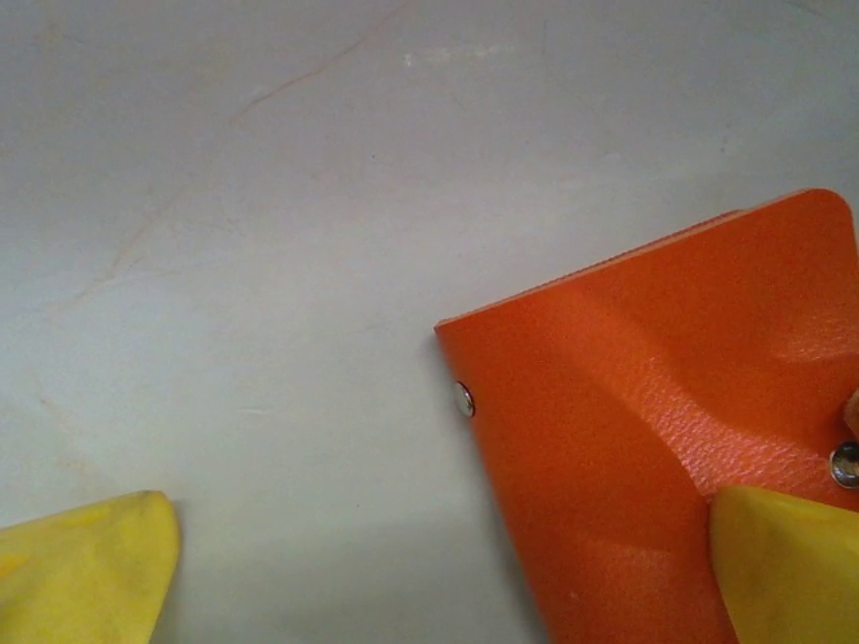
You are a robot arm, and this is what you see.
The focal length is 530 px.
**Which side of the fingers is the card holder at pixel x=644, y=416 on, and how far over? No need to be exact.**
Right: 0.03 m.

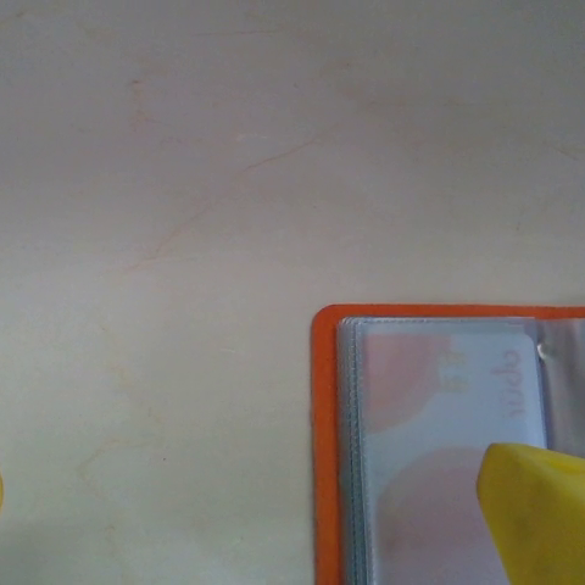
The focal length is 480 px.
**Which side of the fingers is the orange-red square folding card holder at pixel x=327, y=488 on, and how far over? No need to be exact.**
Right: 0.03 m.

